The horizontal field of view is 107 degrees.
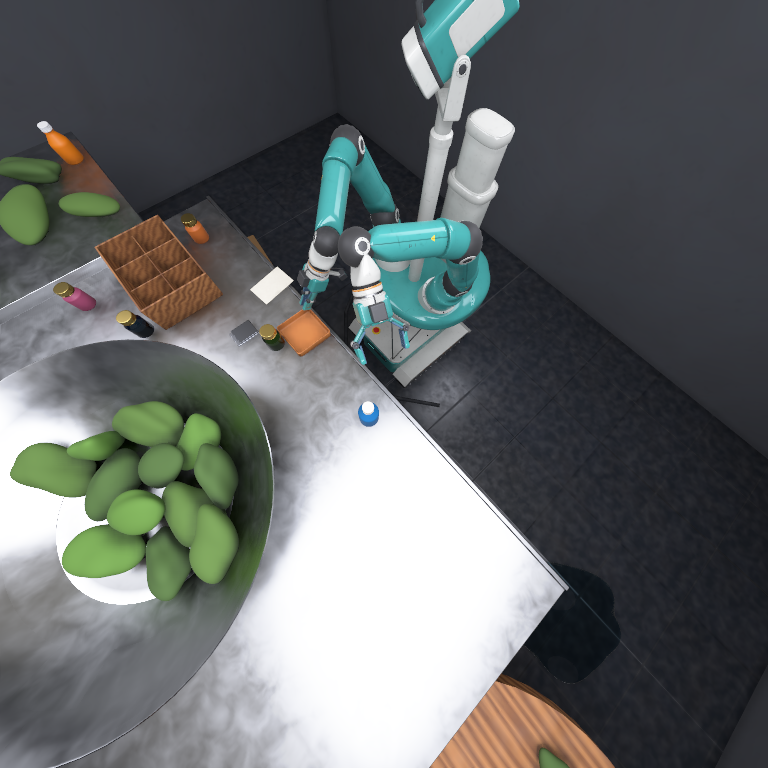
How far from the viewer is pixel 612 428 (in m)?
1.66

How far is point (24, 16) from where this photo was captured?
1.28 m

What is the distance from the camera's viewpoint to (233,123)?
207.3 centimetres

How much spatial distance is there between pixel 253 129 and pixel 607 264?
2689 mm

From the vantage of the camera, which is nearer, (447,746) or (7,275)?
(447,746)

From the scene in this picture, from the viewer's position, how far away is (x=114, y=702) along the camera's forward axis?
0.54 meters

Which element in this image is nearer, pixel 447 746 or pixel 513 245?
pixel 447 746

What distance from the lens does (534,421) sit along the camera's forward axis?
166.3cm

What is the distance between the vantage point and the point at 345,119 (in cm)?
248.5

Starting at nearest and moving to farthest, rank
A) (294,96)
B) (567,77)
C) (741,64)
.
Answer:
(741,64) < (567,77) < (294,96)

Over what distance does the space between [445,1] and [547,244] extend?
1.64 meters

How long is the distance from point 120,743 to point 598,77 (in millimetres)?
2642

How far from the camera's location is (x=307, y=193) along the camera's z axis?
86.26 inches

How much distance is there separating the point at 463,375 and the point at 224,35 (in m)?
2.55

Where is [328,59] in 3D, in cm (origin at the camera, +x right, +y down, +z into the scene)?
(-42.9, -250.5, 217.9)

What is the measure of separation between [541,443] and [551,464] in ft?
0.40

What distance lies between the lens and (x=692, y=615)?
1.38m

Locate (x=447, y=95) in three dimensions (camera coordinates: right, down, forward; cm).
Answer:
(13.5, -61.3, 59.9)

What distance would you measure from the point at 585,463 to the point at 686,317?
93.5cm

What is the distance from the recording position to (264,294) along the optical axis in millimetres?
998

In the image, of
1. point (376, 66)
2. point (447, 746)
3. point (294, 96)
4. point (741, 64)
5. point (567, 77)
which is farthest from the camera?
point (294, 96)

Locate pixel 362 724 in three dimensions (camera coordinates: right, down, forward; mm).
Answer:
(-49, 778, 645)

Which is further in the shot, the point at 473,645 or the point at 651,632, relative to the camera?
the point at 651,632
